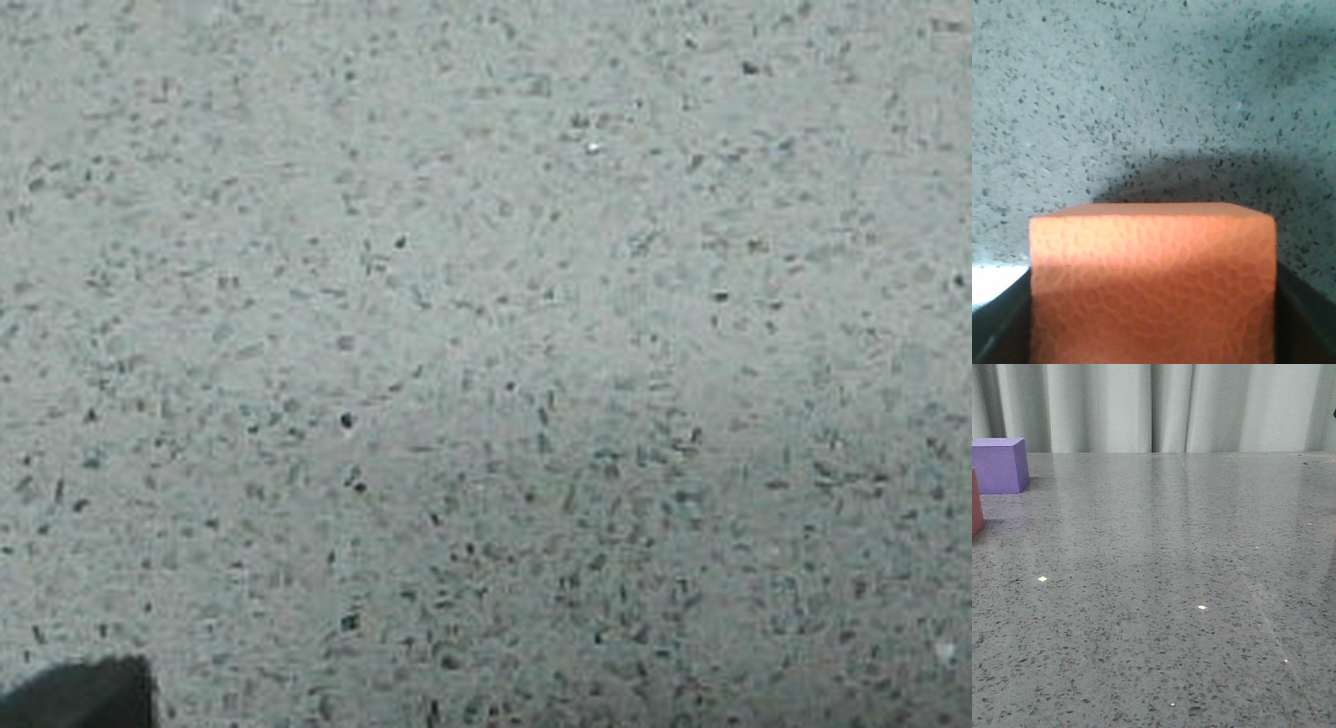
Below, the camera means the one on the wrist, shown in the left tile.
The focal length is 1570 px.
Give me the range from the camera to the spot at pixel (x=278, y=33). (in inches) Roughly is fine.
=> ~11 in
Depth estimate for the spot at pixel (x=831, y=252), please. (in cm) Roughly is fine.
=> ~26 cm
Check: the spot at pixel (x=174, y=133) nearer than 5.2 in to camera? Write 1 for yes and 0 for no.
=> 0
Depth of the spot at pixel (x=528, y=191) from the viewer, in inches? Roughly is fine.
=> ~11 in
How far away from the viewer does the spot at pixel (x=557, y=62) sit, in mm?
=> ~280 mm
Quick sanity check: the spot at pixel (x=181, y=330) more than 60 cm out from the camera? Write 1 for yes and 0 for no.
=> 0
